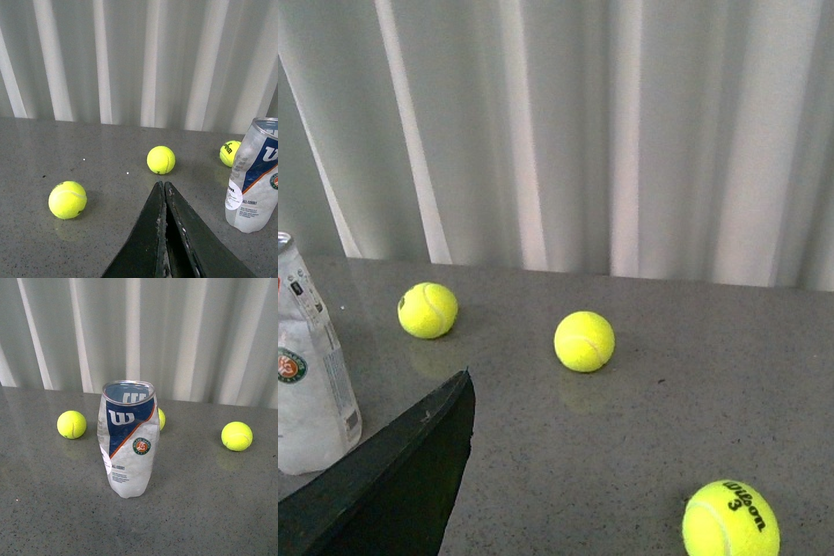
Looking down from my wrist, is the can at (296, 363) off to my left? Yep
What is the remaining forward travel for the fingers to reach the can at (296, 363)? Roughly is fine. 186 millimeters
